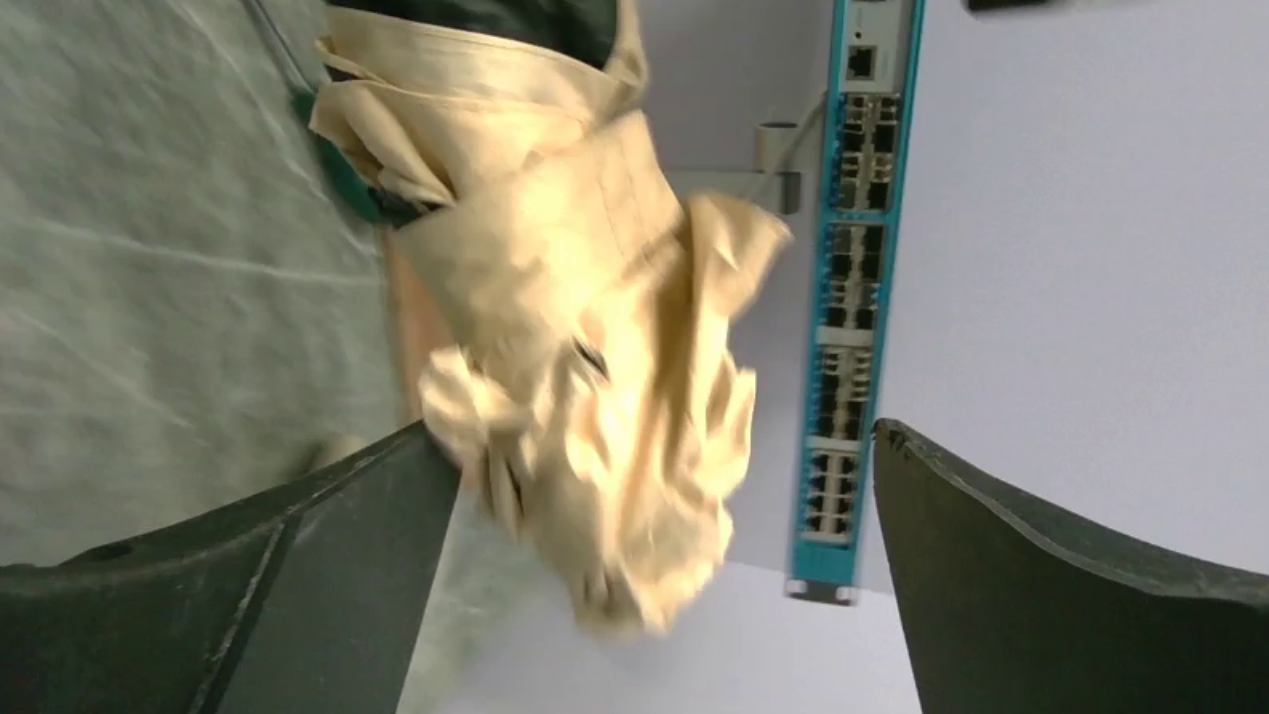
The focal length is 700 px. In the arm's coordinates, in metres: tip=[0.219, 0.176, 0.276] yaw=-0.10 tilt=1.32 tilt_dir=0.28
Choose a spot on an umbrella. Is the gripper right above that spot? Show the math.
Umbrella: at (591, 276)
Where the gripper would land: (664, 424)
Offset right in the picture: about 0.001 m
Offset up in the picture: about 0.032 m
Picture right, in the arm's axes = (cos(yaw), sin(yaw)) = (cos(-0.10), sin(-0.10)) = (0.995, -0.100)
Picture up, in the arm's axes = (-sin(yaw), cos(yaw)) = (0.100, 0.995)
Move = offset right * picture right + offset up * picture up = 0.001 * (0.995, -0.100) + 0.032 * (0.100, 0.995) = (0.004, 0.032) m
New position = tip + move = (0.219, 0.176) + (0.004, 0.032) = (0.223, 0.208) m
Length of the move = sqrt(0.004^2 + 0.032^2) = 0.032 m
Lined up (within 0.02 m)? 0.032 >= 0.02, so no
